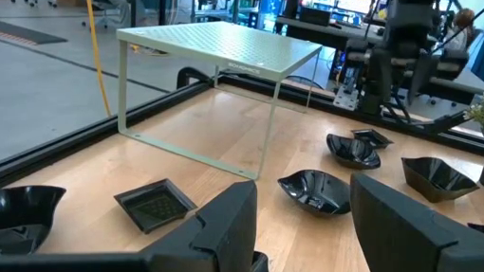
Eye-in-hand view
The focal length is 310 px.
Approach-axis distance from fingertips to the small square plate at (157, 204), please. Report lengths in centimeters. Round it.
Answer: 18 centimeters
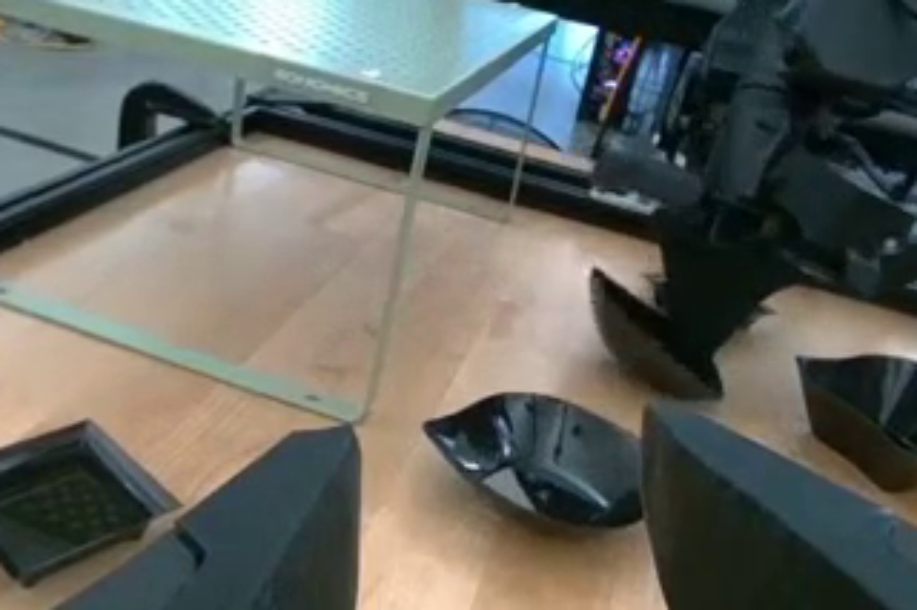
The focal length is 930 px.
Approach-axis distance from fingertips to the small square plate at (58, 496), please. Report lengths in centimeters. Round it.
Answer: 18 centimeters
